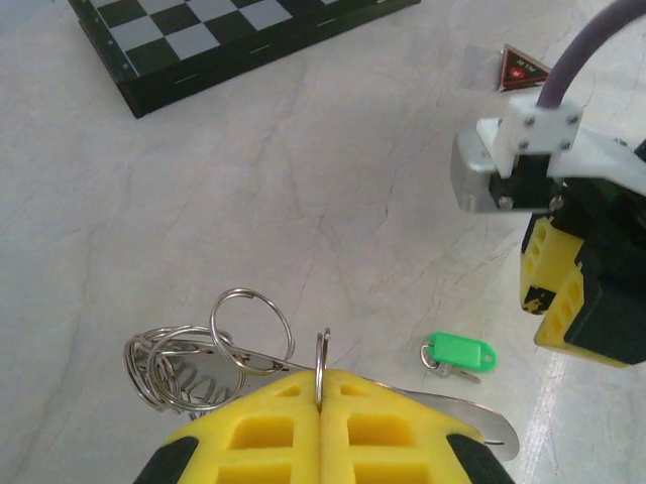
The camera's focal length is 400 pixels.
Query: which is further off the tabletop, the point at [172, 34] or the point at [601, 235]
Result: The point at [601, 235]
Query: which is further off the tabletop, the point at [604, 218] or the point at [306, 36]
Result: The point at [604, 218]
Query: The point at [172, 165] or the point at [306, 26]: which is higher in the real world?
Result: The point at [306, 26]
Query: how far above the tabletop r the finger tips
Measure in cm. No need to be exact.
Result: 18 cm
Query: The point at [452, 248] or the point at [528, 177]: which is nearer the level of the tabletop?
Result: The point at [452, 248]
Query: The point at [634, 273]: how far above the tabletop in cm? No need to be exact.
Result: 13 cm
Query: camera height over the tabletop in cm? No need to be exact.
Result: 28 cm
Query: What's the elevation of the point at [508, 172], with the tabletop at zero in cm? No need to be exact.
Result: 16 cm
